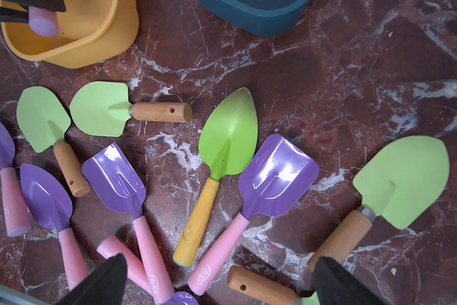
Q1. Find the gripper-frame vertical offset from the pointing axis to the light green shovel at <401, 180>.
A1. down 4.5 cm

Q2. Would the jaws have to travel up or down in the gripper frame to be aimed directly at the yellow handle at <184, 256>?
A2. down

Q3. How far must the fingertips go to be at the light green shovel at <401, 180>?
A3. about 24.6 cm

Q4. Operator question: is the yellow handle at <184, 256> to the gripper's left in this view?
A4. yes

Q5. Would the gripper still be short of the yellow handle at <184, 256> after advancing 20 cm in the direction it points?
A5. no

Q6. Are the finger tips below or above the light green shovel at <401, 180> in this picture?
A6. below

